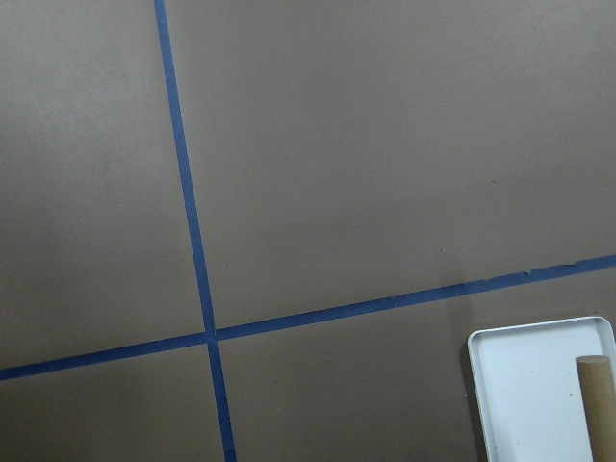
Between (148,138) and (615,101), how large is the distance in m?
0.403

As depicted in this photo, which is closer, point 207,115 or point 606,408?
point 606,408

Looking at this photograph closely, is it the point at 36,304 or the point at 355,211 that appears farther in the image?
the point at 36,304

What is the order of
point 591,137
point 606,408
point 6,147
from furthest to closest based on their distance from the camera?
1. point 6,147
2. point 591,137
3. point 606,408

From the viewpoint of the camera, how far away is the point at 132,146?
417 millimetres

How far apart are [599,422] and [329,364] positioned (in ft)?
0.653

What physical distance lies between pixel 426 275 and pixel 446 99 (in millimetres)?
151

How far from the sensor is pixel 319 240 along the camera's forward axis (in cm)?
38.4

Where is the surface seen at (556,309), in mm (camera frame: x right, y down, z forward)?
(196, 60, 353)

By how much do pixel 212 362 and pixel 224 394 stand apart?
2.9 centimetres

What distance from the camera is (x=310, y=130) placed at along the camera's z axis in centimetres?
39.5

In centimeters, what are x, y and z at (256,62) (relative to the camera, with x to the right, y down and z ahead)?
(-4.7, -15.7, 40.9)

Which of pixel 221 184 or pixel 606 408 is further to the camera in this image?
pixel 221 184

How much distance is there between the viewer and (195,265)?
396 millimetres

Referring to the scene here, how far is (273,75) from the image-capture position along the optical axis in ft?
1.330

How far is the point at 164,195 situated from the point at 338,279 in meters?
0.175

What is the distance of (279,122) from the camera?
400mm

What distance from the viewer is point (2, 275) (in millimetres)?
420

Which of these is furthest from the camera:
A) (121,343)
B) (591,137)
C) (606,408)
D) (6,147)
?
(6,147)

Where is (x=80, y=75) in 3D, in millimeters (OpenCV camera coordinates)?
(-221, -153, 432)

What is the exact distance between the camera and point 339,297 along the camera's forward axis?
14.81 inches

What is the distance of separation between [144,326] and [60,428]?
11.8cm

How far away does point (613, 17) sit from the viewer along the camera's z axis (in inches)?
14.59
